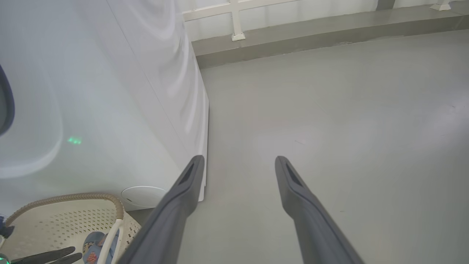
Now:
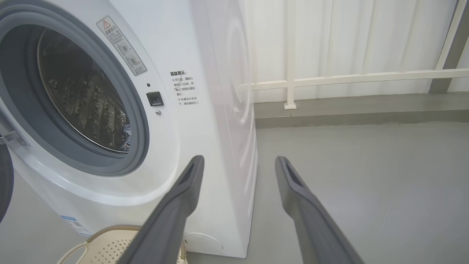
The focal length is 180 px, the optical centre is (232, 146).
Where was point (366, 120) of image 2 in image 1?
[317, 44]
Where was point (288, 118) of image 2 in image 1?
[237, 51]
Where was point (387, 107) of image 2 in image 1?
[338, 27]
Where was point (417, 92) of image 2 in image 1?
[365, 10]
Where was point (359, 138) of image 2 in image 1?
[312, 63]
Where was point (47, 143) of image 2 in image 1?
out of view
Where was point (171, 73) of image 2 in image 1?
out of view
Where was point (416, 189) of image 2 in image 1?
[367, 103]
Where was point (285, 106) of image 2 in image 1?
[233, 37]
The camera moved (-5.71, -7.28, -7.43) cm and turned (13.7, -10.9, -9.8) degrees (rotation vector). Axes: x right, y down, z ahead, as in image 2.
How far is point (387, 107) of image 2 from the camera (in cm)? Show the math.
Same point in image 1: (338, 27)
Lens distortion: too large to triangulate
Estimated depth ≈ 99.8 cm
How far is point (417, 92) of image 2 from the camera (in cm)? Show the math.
Same point in image 1: (365, 10)
Lens distortion: too large to triangulate
Estimated depth ≈ 108.3 cm
